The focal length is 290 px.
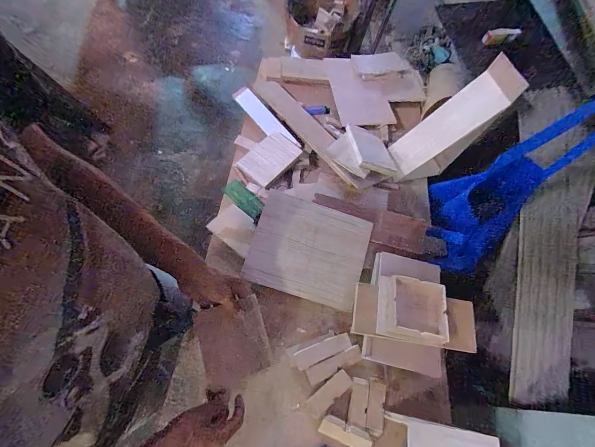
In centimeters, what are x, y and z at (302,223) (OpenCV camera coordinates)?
(1.1, 0.0, 64.6)

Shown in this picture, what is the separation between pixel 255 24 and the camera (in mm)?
2396

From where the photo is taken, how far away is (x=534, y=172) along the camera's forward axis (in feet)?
1.922

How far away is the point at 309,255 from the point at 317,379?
0.784 ft

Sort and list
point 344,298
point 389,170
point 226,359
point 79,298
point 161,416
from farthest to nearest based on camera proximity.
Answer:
point 389,170 → point 344,298 → point 226,359 → point 161,416 → point 79,298

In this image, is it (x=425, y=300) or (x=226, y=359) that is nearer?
(x=226, y=359)

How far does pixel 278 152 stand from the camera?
2.500 feet

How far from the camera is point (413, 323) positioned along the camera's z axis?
55.1 centimetres

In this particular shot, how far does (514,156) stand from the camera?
58.8cm

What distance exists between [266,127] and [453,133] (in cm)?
47.2

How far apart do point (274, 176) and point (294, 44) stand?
5.202 ft

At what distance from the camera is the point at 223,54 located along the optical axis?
237.5 centimetres

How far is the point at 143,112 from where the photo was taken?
181.0 centimetres

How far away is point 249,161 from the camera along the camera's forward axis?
0.756 metres

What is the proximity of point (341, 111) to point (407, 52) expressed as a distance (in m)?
0.758

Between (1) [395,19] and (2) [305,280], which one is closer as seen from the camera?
(2) [305,280]

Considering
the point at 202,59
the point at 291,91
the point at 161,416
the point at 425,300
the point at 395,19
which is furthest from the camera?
the point at 202,59

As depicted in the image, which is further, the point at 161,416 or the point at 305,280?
the point at 305,280

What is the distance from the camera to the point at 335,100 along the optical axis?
0.904 metres

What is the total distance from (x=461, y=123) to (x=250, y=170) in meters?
0.515

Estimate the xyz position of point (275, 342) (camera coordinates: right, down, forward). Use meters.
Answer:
(-0.043, 0.238, 0.581)

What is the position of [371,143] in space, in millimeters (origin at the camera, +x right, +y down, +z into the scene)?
(198, -211, 773)

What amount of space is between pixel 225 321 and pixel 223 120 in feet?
5.392
